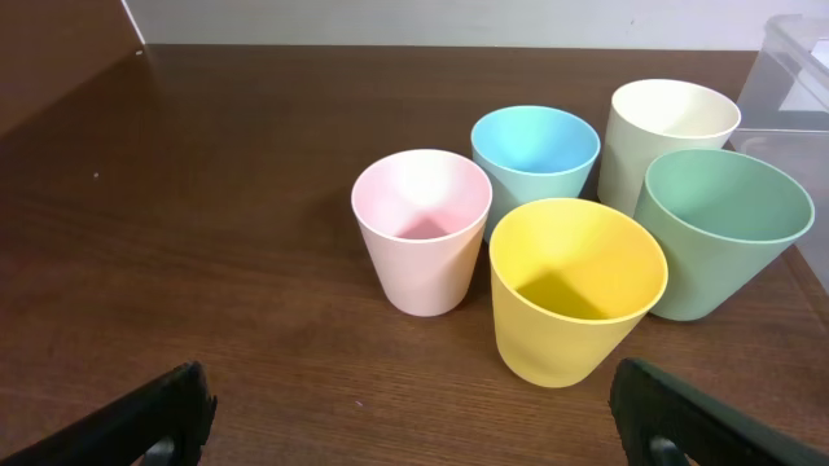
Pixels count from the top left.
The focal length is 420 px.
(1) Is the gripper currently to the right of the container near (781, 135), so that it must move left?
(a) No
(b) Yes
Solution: a
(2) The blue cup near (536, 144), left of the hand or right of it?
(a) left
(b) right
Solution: b
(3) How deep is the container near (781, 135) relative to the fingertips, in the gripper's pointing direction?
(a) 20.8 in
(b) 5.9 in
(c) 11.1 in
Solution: c
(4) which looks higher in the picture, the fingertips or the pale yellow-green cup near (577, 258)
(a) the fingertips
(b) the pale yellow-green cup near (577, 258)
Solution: b
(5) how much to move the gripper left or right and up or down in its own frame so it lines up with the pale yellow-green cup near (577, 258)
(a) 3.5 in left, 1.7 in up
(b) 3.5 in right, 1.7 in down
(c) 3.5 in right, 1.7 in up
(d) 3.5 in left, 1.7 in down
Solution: b
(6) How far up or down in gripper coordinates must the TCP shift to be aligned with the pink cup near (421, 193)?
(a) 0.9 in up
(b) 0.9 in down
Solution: b
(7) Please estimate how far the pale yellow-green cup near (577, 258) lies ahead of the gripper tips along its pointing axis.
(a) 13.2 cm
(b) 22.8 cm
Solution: a
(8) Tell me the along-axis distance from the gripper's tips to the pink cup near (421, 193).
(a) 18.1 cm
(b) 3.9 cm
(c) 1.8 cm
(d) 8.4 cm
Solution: a
